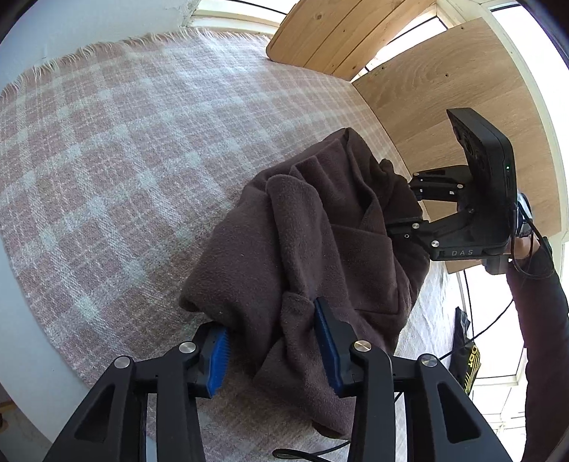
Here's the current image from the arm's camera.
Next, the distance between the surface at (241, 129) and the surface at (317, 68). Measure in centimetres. The Euclidean distance from the surface at (241, 129) to the surface at (317, 68) measures 22.5 centimeters.
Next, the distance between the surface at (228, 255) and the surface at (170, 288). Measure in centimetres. The Euclidean distance from the surface at (228, 255) to the surface at (170, 288) measures 4.7 centimeters.
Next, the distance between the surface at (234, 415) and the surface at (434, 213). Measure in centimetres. The Euclidean distance from the surface at (234, 415) to the surface at (434, 213) measures 49.7 centimeters.
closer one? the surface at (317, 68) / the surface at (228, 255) Of the surface at (317, 68) and the surface at (228, 255), nearest the camera position is the surface at (228, 255).
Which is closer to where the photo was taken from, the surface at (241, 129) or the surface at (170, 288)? Between the surface at (241, 129) and the surface at (170, 288), the one that comes first in depth is the surface at (170, 288).
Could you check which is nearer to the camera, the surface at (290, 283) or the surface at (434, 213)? Of the surface at (290, 283) and the surface at (434, 213), the shallower in depth is the surface at (290, 283).
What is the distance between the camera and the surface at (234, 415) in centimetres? Judging by eye, the surface at (234, 415) is 10.1 centimeters from the camera.
